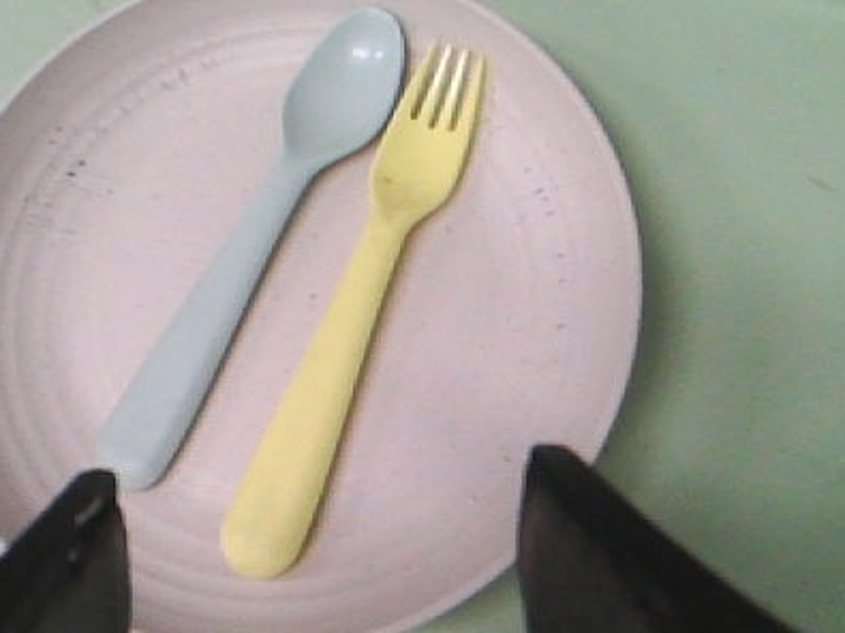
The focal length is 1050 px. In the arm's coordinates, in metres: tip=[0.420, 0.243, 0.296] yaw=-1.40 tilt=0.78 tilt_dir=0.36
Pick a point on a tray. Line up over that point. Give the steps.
Tray: pixel (801, 112)
Where the gripper would land: (458, 628)
Gap right in the picture ≈ 0.107 m
Gap up in the picture ≈ 0.140 m
Picture right, in the arm's axes = (cos(yaw), sin(yaw)) = (cos(-1.40), sin(-1.40)) = (0.170, -0.985)
Picture up, in the arm's axes = (-sin(yaw), cos(yaw)) = (0.985, 0.170)
Move = gap right · picture right + gap up · picture up = 0.107 · (0.170, -0.985) + 0.140 · (0.985, 0.170) = (0.156, -0.082) m
Target = tip + move = (0.420, 0.243) + (0.156, -0.082) = (0.576, 0.161) m
Length of the move = √(0.156² + (-0.082)²) = 0.176 m
Lined up before moving (within 0.02 m)? 0.176 ≥ 0.02, so no
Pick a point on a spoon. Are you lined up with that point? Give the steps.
Spoon: pixel (341, 101)
Where the gripper would land: (458, 628)
Gap right in the picture ≈ -0.025 m
Gap up in the picture ≈ 0.151 m
Picture right, in the arm's axes = (cos(yaw), sin(yaw)) = (cos(-1.40), sin(-1.40)) = (0.170, -0.985)
Picture up, in the arm's axes = (-sin(yaw), cos(yaw)) = (0.985, 0.170)
Move = gap right · picture right + gap up · picture up = -0.025 · (0.170, -0.985) + 0.151 · (0.985, 0.170) = (0.144, 0.050) m
Target = tip + move = (0.420, 0.243) + (0.144, 0.050) = (0.564, 0.293) m
Length of the move = √(0.144² + 0.050²) = 0.152 m
Lined up (within 0.02 m)? 0.152 ≥ 0.02, so no
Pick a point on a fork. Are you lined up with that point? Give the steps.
Fork: pixel (426, 144)
Where the gripper would land: (458, 628)
Gap right in the picture ≈ 0.000 m
Gap up in the picture ≈ 0.137 m
Picture right, in the arm's axes = (cos(yaw), sin(yaw)) = (cos(-1.40), sin(-1.40)) = (0.170, -0.985)
Picture up, in the arm's axes = (-sin(yaw), cos(yaw)) = (0.985, 0.170)
Move = gap right · picture right + gap up · picture up = 0.000 · (0.170, -0.985) + 0.137 · (0.985, 0.170) = (0.135, 0.023) m
Target = tip + move = (0.420, 0.243) + (0.135, 0.023) = (0.555, 0.266) m
Length of the move = √(0.135² + 0.023²) = 0.137 m
Lined up (within 0.02 m)? 0.137 ≥ 0.02, so no
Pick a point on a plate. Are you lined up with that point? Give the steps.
Plate: pixel (101, 189)
Where the gripper would land: (458, 628)
Gap right in the picture ≈ -0.103 m
Gap up in the picture ≈ 0.132 m
Picture right, in the arm's axes = (cos(yaw), sin(yaw)) = (cos(-1.40), sin(-1.40)) = (0.170, -0.985)
Picture up, in the arm's axes = (-sin(yaw), cos(yaw)) = (0.985, 0.170)
Move = gap right · picture right + gap up · picture up = -0.103 · (0.170, -0.985) + 0.132 · (0.985, 0.170) = (0.113, 0.124) m
Target = tip + move = (0.420, 0.243) + (0.113, 0.124) = (0.533, 0.367) m
Length of the move = √(0.113² + 0.124²) = 0.168 m
Lined up (within 0.02 m)? 0.168 ≥ 0.02, so no
